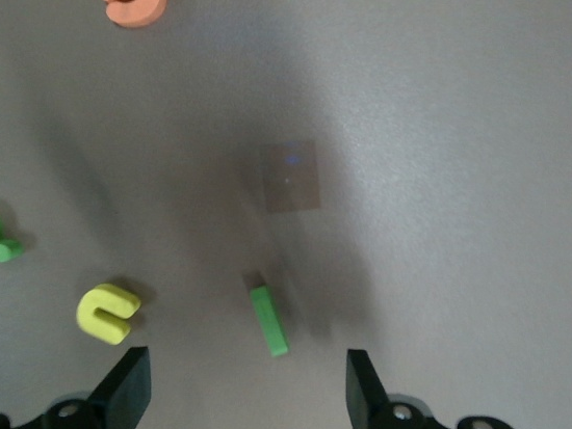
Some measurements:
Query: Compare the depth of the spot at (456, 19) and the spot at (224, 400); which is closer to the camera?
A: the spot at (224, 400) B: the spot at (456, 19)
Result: B
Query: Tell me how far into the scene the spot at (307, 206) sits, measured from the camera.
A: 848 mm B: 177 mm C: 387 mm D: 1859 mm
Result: B
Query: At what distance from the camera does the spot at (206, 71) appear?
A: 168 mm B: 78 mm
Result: A
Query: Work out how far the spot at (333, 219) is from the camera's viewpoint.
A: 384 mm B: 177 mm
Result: B
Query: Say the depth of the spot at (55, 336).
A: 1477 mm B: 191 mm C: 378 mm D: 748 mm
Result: B
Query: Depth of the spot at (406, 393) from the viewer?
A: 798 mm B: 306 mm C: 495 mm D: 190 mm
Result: D
